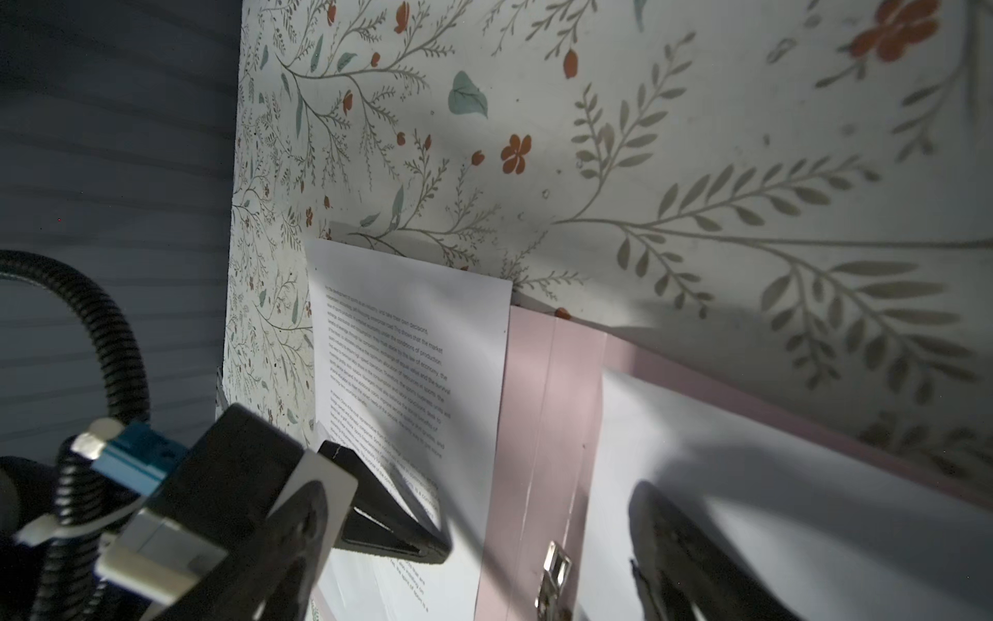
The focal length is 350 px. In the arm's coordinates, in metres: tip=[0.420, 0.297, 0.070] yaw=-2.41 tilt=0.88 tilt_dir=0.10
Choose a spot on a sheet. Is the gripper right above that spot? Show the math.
Sheet: pixel (408, 320)
Spot straight below the gripper: (580, 440)
Gap right in the image ≈ -0.113 m
Gap up in the image ≈ 0.041 m
Image right, in the arm's axes = (cos(yaw), sin(yaw)) = (cos(-2.41), sin(-2.41)) = (-0.744, -0.668)
Image up, in the arm's axes = (-sin(yaw), cos(yaw)) = (0.668, -0.744)
Move = gap right × image right + gap up × image up = -0.113 × (-0.744, -0.668) + 0.041 × (0.668, -0.744) = (0.111, 0.045) m
Target = tip + move = (0.420, 0.297) + (0.111, 0.045) = (0.531, 0.342) m
Distance to move = √(0.111² + 0.045²) = 0.120 m
Lined up (within 0.02 m)? 0.120 ≥ 0.02, so no
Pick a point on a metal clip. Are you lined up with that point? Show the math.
Metal clip: pixel (556, 561)
Spot straight below the gripper: (580, 440)
Gap right in the image ≈ -0.011 m
Gap up in the image ≈ -0.050 m
Image right, in the arm's axes = (cos(yaw), sin(yaw)) = (cos(-2.41), sin(-2.41)) = (-0.744, -0.668)
Image up, in the arm's axes = (-sin(yaw), cos(yaw)) = (0.668, -0.744)
Move = gap right × image right + gap up × image up = -0.011 × (-0.744, -0.668) + (-0.050) × (0.668, -0.744) = (-0.025, 0.045) m
Target = tip + move = (0.420, 0.297) + (-0.025, 0.045) = (0.395, 0.342) m
Distance to move = √((-0.025)² + 0.045²) = 0.051 m
Lined up (within 0.02 m)? 0.051 ≥ 0.02, so no
